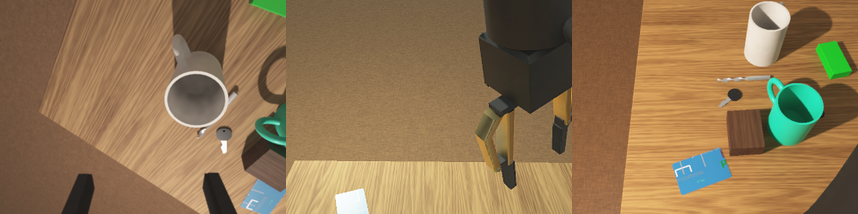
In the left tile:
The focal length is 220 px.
Operator: From the camera's perspective on the wrist, up or down to point at the card at pixel 262,198?
Robot: down
Operator: Relative to the hand, does the block at pixel 266,163 fall on the left or right?
Robot: right
Operator: How much more must the gripper move forward for its fingers to be level with the card at pixel 262,198 in inches? Round it.
Robot: 7
